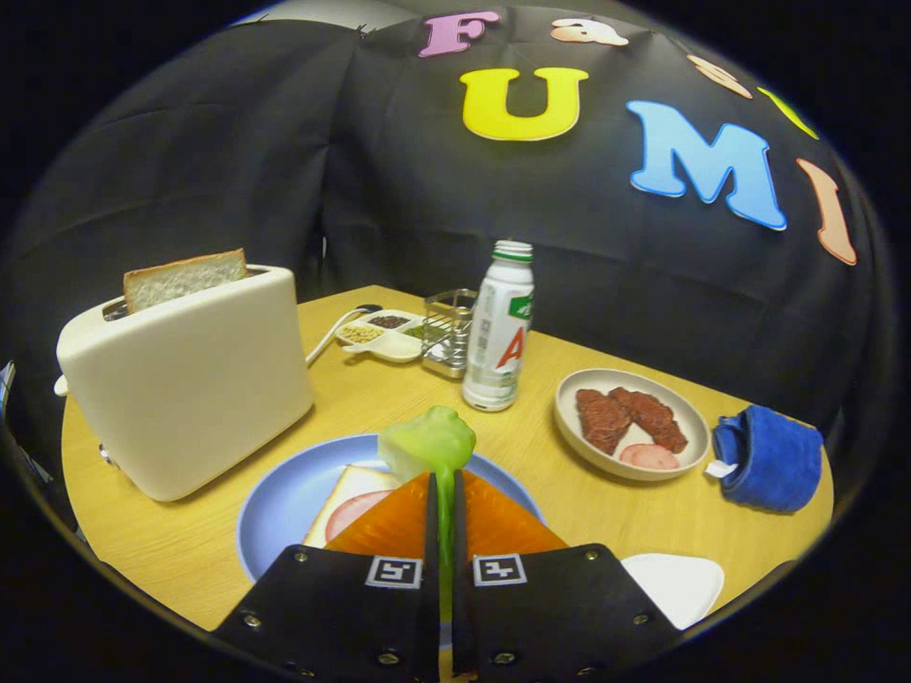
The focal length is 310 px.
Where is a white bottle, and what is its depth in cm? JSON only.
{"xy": [498, 327], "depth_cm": 29.9}
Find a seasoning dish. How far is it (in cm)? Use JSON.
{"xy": [381, 337], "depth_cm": 46.0}
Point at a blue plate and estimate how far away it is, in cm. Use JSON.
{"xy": [284, 493], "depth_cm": 17.5}
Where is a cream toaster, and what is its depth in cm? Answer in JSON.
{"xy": [194, 379], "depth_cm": 15.4}
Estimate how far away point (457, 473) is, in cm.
13.2
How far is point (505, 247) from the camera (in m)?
0.277
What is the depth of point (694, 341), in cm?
44.6
